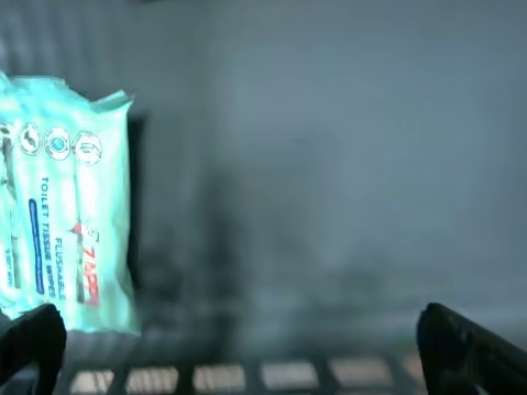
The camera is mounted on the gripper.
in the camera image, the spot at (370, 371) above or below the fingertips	Below
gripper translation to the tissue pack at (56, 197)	Left: 8.4 cm, up: 0.2 cm, forward: 7.2 cm
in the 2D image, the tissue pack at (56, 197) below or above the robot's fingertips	Above
